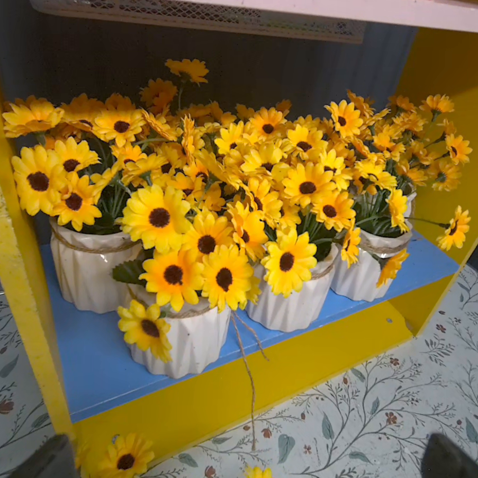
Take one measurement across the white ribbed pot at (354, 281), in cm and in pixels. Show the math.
Physical span ≈ 7.5 cm
Edges: (352, 299), (379, 236)
Span in the image = √((379 - 352)² + (299 - 236)²) = 69 px
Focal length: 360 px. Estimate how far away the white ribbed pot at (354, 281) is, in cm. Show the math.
Depth = focal length · physical span / span in the image = 360 · 7.5 / 69 = 39.1 cm
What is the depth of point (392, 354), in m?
0.535
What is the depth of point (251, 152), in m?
0.275
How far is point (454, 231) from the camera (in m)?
0.316
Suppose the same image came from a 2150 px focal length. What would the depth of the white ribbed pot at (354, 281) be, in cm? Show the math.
Depth = focal length · physical span / span in the image = 2150 · 7.5 / 69 = 233.7 cm
